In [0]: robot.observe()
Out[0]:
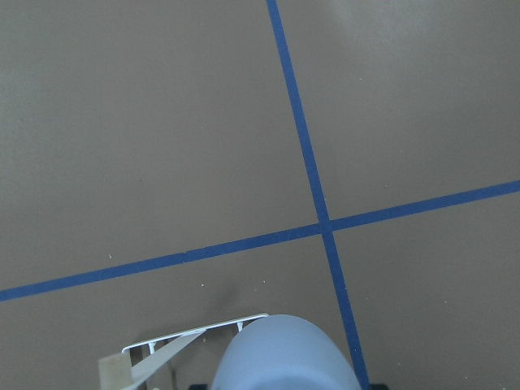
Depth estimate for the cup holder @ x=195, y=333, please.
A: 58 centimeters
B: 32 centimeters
B
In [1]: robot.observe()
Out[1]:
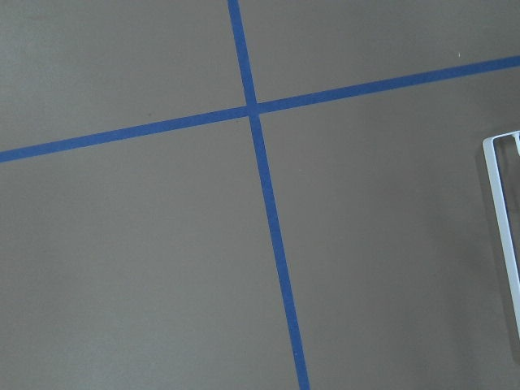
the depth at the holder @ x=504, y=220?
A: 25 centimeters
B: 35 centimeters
B
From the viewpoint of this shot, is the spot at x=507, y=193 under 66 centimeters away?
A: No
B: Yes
B
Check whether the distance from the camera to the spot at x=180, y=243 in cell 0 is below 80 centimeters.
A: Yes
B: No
A
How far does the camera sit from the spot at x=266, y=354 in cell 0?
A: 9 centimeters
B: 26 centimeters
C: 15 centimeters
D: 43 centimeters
C
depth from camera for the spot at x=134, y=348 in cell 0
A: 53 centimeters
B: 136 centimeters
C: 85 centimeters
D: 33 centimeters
D
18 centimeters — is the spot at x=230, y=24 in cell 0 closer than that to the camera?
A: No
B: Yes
A
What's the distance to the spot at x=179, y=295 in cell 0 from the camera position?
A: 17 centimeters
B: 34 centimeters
B
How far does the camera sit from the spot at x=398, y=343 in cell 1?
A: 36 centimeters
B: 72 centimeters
A
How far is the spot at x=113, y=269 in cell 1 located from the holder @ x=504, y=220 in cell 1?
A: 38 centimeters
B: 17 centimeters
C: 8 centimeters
A
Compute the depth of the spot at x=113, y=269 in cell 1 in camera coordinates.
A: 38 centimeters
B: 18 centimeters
A
